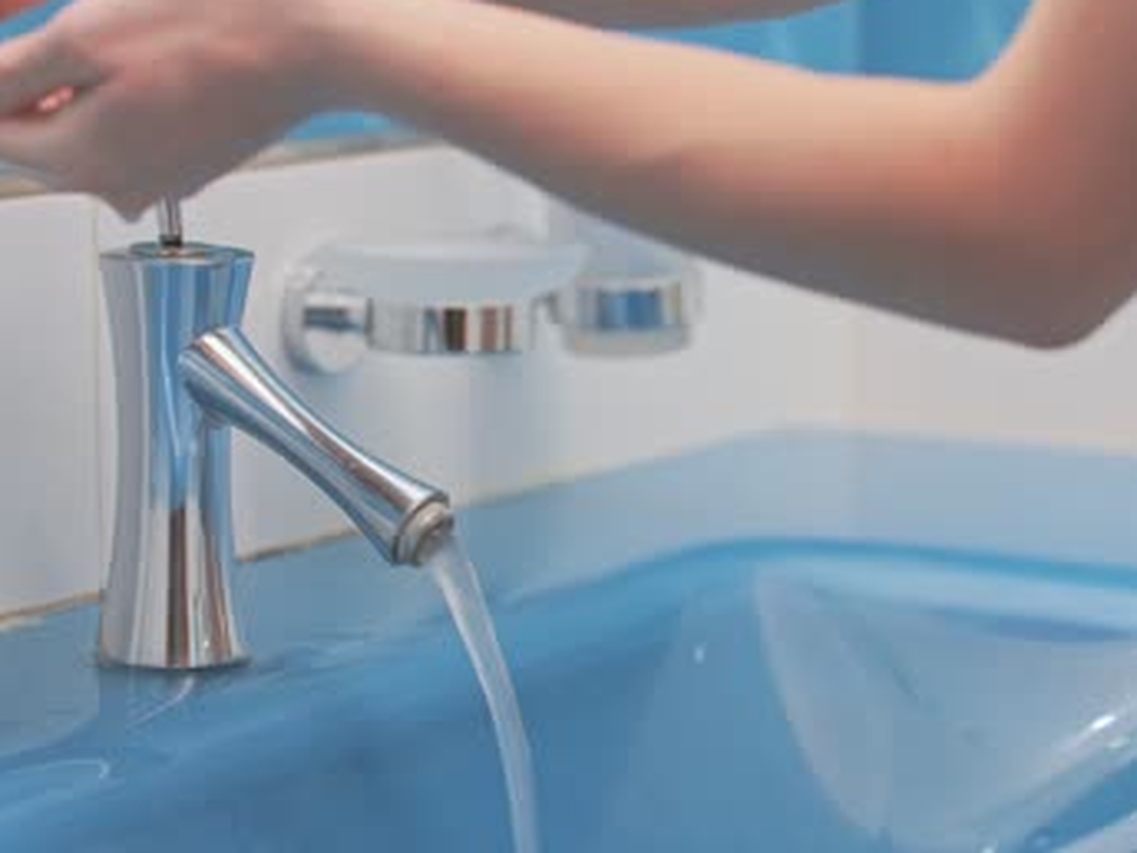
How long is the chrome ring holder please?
About 0.2 m.
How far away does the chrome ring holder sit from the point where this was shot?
About 2.0 m.
